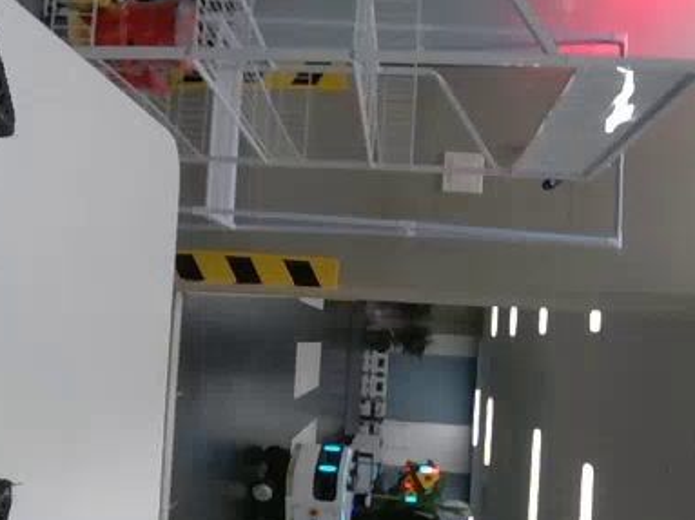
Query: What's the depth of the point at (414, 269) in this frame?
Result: 221 cm
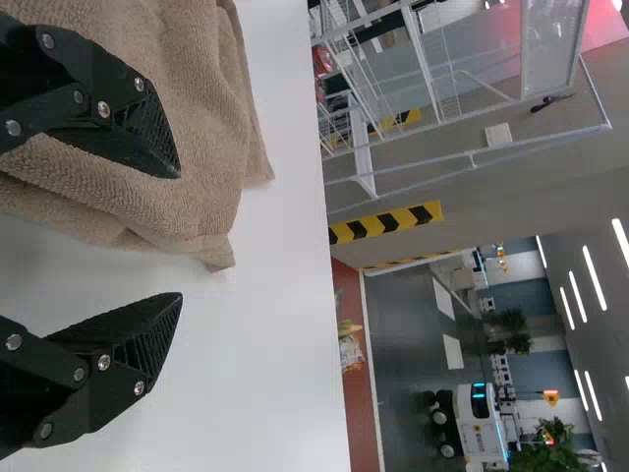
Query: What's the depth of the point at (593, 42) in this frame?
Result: 203 cm
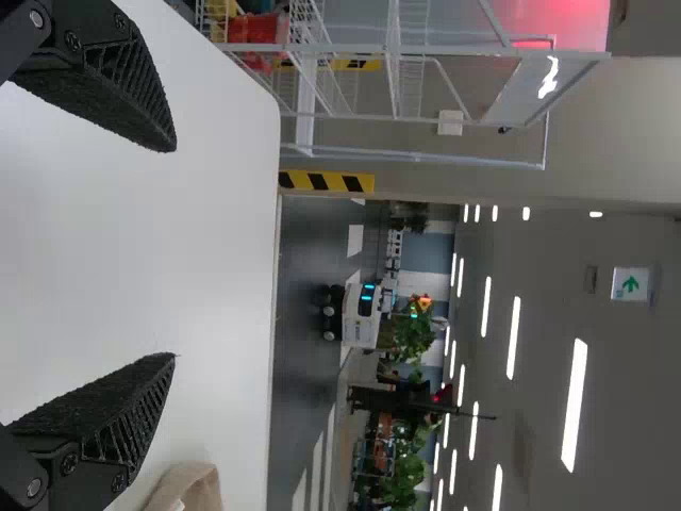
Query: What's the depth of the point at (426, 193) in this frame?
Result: 215 cm
